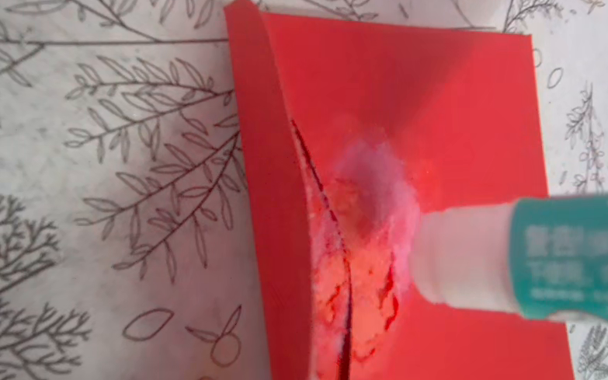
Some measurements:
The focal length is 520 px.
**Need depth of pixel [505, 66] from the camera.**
15.2 cm

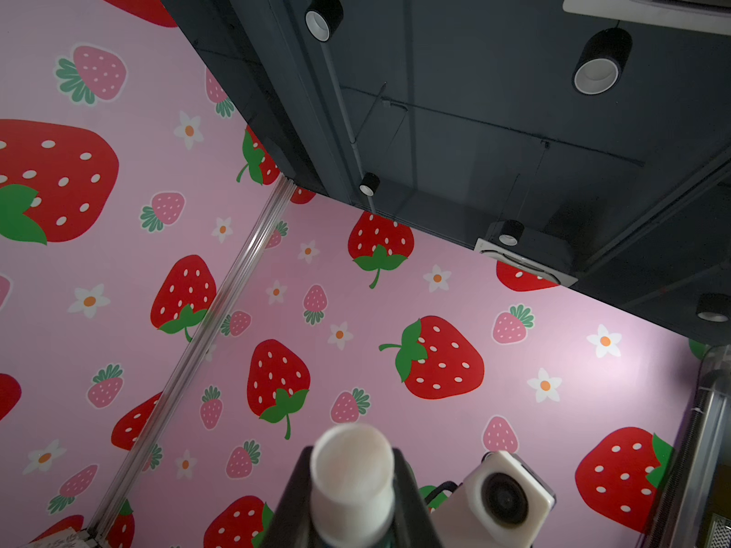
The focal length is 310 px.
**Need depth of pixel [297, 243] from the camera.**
82.0 cm

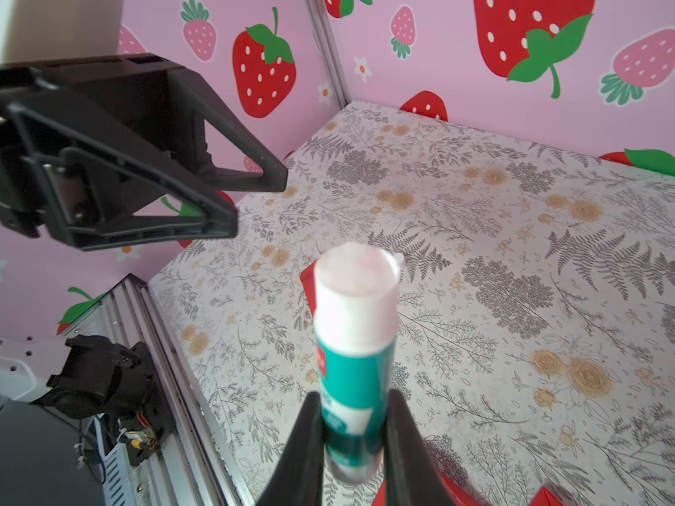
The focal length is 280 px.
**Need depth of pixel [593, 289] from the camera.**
34.5 cm

